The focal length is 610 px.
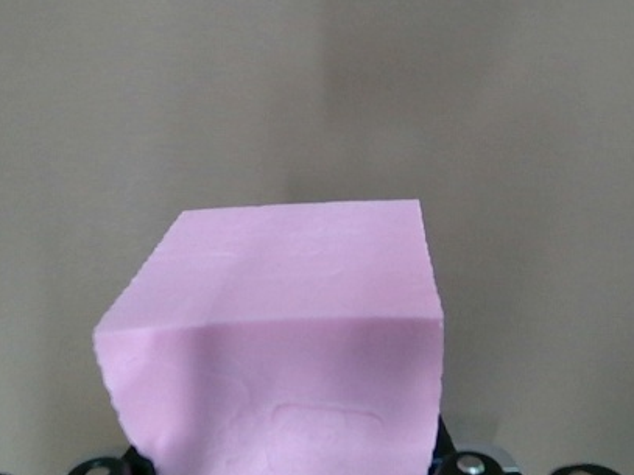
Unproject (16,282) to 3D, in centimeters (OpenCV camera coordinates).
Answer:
(-14.2, 2.1, 29.3)

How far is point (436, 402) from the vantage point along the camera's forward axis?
10.9 cm

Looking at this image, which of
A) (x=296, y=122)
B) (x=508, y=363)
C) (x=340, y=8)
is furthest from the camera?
(x=508, y=363)

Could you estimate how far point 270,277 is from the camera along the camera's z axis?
11.8 cm

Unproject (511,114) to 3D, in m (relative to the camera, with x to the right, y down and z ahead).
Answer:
(0.085, -0.054, 0.256)

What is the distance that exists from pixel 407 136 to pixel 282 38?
0.07 metres

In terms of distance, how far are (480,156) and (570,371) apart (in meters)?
0.13

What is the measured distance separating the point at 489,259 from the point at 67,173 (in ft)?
0.65

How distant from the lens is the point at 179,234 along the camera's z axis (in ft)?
0.47

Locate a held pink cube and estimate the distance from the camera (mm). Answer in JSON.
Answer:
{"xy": [292, 360], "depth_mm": 106}

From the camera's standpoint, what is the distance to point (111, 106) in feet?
0.85

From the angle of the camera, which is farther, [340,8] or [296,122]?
[296,122]

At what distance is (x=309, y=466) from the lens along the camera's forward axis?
0.380ft

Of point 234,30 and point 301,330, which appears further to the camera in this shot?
point 234,30

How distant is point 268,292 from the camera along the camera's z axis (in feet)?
0.37

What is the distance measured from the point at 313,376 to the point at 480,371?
0.744 feet

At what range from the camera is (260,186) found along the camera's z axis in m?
0.27

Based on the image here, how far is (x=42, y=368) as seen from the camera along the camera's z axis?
0.31m
